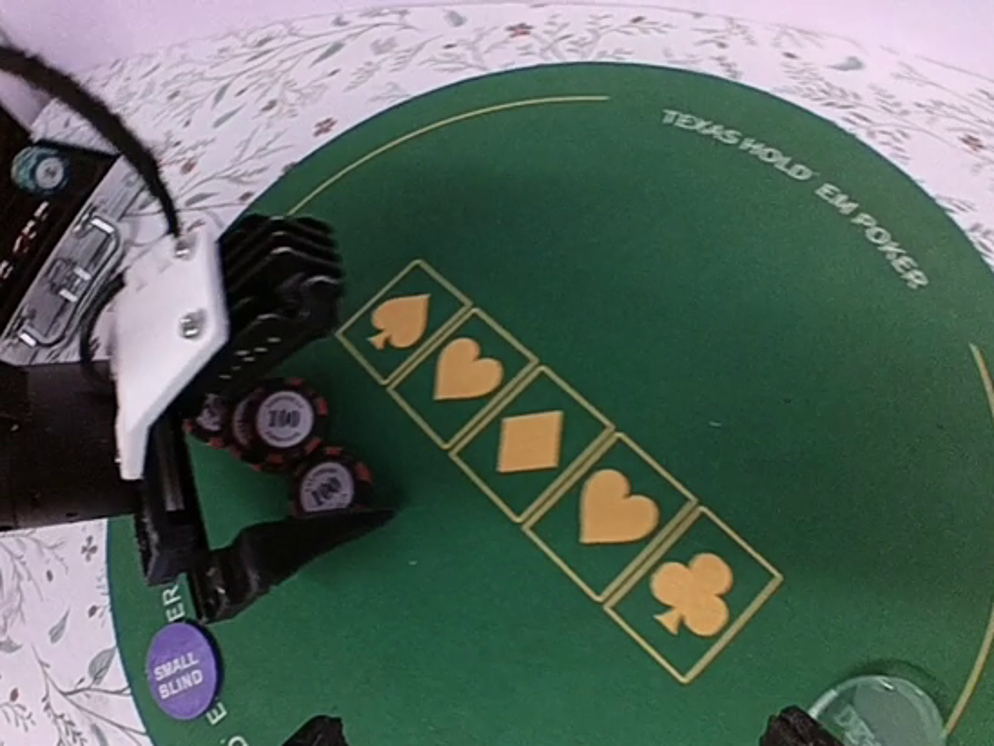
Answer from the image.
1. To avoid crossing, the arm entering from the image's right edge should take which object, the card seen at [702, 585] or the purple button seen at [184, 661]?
the card
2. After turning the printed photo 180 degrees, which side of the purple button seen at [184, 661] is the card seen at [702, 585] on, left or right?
left
